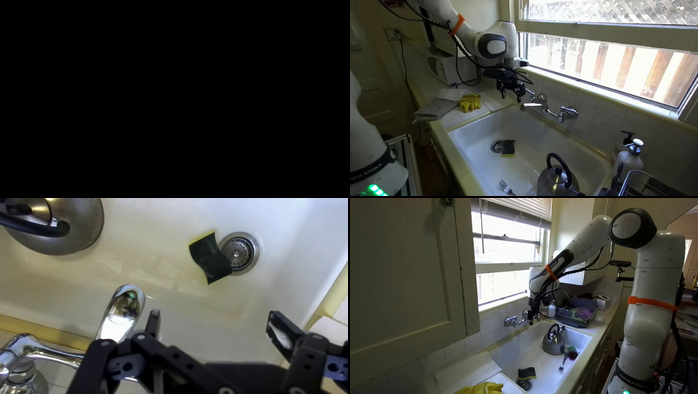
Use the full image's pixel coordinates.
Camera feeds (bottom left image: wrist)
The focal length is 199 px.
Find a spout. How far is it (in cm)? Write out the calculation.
Pixel: (123, 309)
Endpoints: (106, 308), (137, 322)
Span in pixels = √((137 - 106)² + (322 - 308)²) = 34 px
True span ≈ 2.8 cm
Depth = focal length × true span / span in pixels = 199 × 2.8 / 34 = 16.4 cm
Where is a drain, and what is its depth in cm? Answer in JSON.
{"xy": [240, 252], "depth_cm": 51.6}
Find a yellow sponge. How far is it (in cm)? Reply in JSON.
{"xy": [210, 259], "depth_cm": 51.9}
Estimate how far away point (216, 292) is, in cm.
55.0
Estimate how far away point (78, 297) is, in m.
0.49
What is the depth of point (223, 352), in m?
0.48
